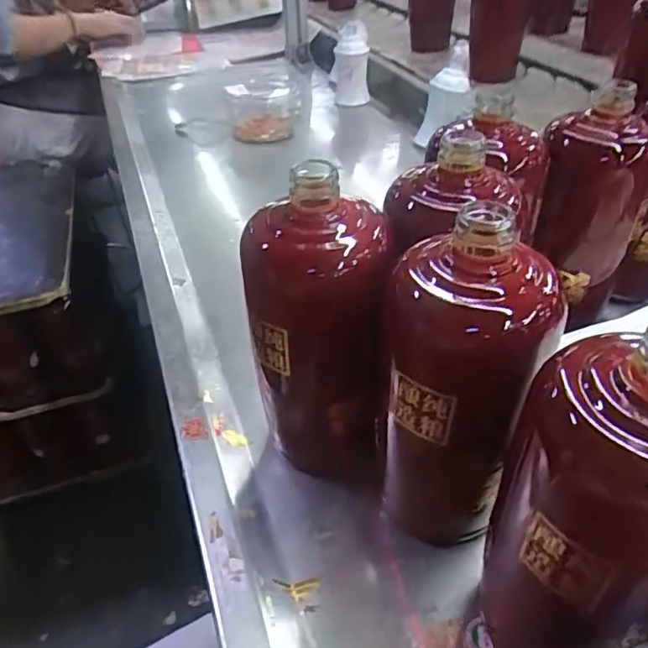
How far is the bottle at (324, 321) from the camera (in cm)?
34.4
